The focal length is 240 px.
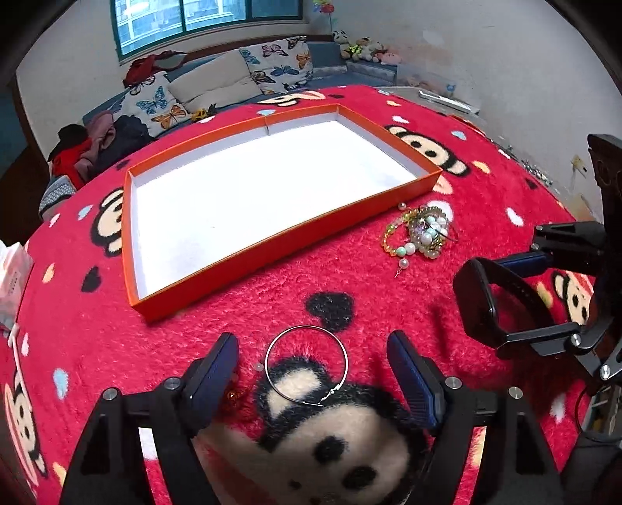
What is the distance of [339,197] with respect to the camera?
213mm

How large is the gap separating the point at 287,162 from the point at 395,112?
0.274m

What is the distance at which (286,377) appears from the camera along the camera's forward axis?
0.130m

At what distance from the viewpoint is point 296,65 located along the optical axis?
135.1 centimetres

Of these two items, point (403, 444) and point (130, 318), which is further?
point (130, 318)

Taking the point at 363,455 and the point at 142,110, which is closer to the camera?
the point at 363,455

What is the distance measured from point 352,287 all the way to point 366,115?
0.319m

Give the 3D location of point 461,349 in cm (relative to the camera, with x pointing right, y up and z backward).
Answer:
(10.5, -5.6, -13.7)

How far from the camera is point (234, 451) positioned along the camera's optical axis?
103 mm

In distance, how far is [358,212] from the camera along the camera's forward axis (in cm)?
18.2

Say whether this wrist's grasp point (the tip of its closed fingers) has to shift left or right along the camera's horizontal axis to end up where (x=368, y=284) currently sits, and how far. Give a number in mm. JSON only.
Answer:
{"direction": "right", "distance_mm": 41}

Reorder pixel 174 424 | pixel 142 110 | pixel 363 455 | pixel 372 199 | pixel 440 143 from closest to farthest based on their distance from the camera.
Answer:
pixel 174 424
pixel 363 455
pixel 372 199
pixel 440 143
pixel 142 110

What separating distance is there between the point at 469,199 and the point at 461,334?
0.576ft

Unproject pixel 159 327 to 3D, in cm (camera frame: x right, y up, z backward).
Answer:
(-10.9, -4.1, -14.2)

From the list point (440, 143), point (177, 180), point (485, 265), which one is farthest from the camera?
point (440, 143)

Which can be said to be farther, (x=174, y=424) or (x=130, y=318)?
(x=130, y=318)

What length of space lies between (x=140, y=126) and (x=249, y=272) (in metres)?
1.366

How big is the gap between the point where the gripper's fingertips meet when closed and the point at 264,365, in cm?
3.6

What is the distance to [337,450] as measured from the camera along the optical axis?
0.106m

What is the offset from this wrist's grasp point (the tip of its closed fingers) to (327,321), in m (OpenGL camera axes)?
(0.011, 0.002, -0.021)

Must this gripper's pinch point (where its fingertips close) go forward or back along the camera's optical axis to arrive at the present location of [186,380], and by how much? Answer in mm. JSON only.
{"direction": "back", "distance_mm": 56}

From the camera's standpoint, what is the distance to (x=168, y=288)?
12.6 centimetres

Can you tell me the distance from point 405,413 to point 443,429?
0.263ft

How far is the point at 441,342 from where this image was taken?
0.142 meters

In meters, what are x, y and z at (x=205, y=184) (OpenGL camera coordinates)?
(-0.111, 0.088, -0.219)

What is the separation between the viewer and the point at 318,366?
0.135m

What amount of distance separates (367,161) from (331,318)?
0.192m
